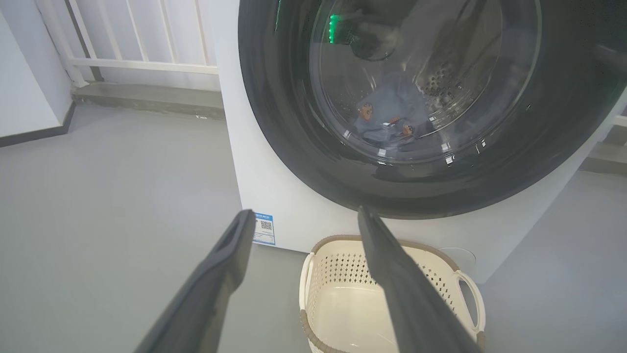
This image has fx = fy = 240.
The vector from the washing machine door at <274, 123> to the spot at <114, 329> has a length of 53 cm.
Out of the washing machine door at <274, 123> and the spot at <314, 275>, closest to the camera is the washing machine door at <274, 123>.
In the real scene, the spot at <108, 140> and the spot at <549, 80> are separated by 155 cm, point to point.
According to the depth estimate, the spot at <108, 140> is 112 cm from the camera.
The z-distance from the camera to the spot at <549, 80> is 28 cm.
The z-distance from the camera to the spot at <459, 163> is 37 cm.
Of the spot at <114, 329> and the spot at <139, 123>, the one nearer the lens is the spot at <114, 329>.
